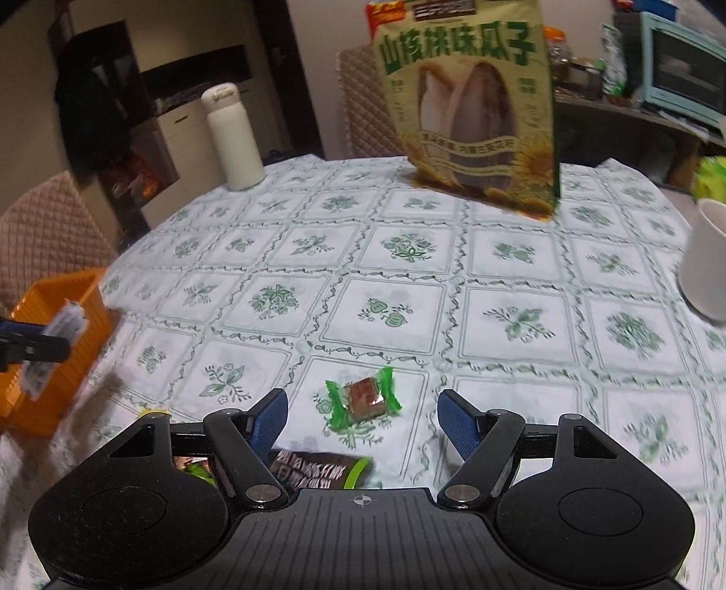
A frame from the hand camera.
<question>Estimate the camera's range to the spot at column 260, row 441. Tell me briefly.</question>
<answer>Maybe 9.8 cm.</answer>
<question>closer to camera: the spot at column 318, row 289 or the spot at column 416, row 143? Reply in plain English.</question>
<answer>The spot at column 318, row 289, by the look of it.</answer>
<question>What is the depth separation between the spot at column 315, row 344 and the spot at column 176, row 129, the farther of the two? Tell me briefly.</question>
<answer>Roughly 156.0 cm farther from the camera.</answer>
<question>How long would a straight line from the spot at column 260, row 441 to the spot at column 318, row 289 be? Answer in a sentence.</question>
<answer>I get 20.3 cm.</answer>
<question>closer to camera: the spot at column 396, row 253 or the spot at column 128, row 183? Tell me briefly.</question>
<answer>The spot at column 396, row 253.</answer>
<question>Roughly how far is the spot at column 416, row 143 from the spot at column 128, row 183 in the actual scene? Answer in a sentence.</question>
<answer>That's roughly 228.5 cm.</answer>
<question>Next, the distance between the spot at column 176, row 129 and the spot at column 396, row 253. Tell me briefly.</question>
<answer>About 231.5 cm, straight-line.</answer>
